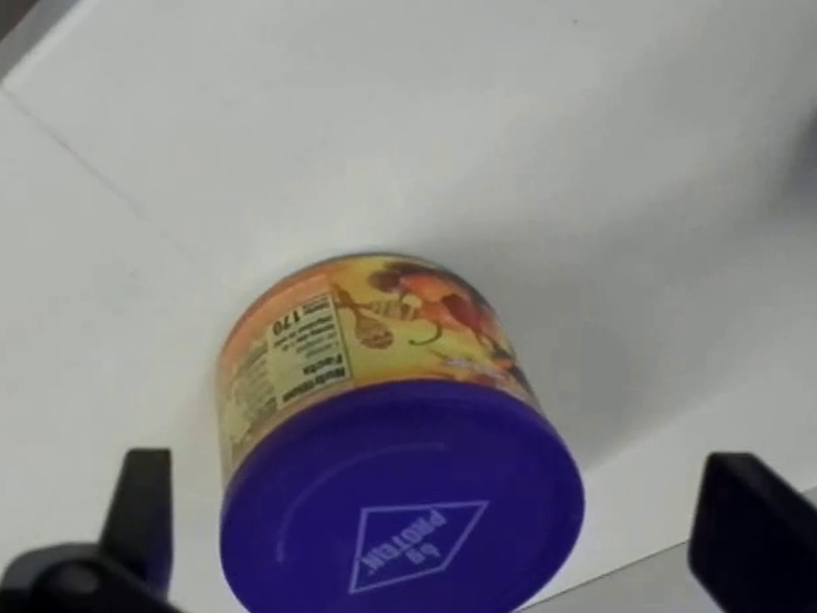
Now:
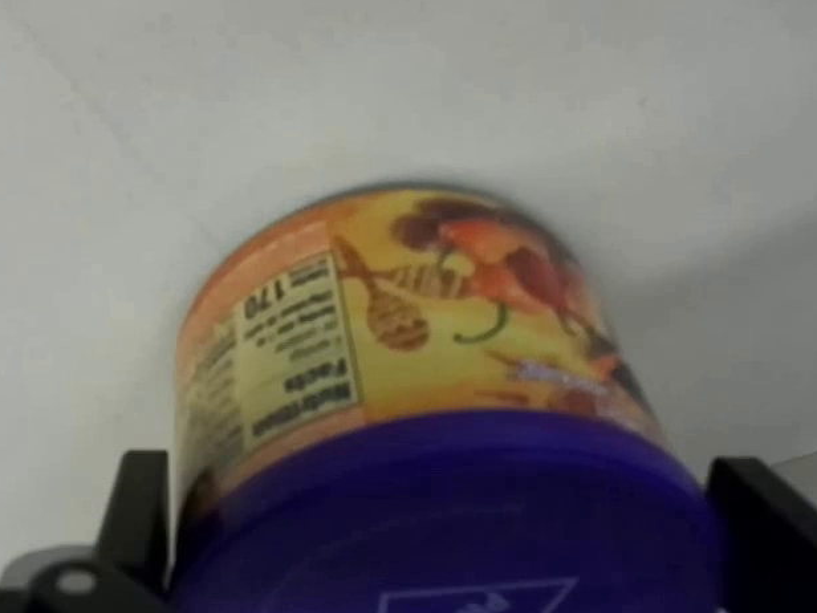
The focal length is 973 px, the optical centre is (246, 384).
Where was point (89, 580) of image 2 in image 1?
on the gripper
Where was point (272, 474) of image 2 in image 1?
moved
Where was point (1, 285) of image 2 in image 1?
hidden
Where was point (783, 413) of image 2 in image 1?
hidden
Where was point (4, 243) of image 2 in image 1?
hidden
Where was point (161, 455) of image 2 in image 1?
on the gripper
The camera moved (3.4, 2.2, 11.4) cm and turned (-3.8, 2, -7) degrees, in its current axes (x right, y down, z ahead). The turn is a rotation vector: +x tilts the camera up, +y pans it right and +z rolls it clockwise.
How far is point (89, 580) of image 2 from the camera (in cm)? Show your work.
In image 1: it moves with the camera, so can't triangulate
Depth ≈ 11.5 cm
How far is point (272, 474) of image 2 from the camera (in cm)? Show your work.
In image 1: it moved, so can't triangulate
Depth ≈ 13.7 cm
